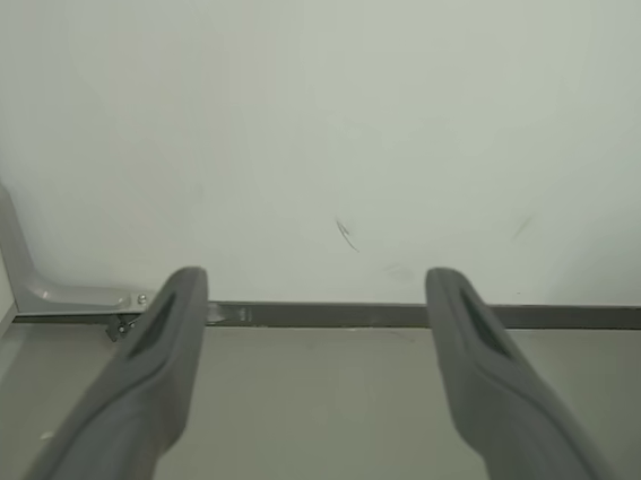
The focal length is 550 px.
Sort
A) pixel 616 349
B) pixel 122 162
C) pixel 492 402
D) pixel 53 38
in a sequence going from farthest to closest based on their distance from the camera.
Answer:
pixel 616 349, pixel 122 162, pixel 53 38, pixel 492 402

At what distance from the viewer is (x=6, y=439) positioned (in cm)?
70.1

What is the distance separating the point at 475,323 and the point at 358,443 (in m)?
0.68

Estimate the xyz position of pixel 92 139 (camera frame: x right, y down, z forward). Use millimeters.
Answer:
(-317, -141, 764)

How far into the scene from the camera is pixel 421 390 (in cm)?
80.8

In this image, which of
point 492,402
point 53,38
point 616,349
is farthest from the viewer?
point 616,349

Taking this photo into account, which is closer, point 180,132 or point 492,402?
point 492,402

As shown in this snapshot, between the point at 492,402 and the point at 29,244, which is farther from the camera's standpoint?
the point at 29,244

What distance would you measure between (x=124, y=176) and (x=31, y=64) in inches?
7.33

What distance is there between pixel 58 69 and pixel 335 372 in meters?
0.57

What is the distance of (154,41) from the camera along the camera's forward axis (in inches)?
27.68

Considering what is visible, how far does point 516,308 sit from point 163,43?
674 mm

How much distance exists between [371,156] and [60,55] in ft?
1.42

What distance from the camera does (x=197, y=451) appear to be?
700 mm

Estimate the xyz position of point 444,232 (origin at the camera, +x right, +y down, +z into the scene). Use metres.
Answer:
(0.191, -0.013, 0.838)

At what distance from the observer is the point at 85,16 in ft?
2.26

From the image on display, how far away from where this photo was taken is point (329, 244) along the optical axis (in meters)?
0.85

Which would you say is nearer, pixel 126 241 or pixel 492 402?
pixel 492 402

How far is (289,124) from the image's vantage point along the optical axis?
75.5cm

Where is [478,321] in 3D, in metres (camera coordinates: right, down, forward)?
(0.026, 0.013, 0.089)

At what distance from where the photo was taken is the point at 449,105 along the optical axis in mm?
739

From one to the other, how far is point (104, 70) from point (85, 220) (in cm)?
23.1

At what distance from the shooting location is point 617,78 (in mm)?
715
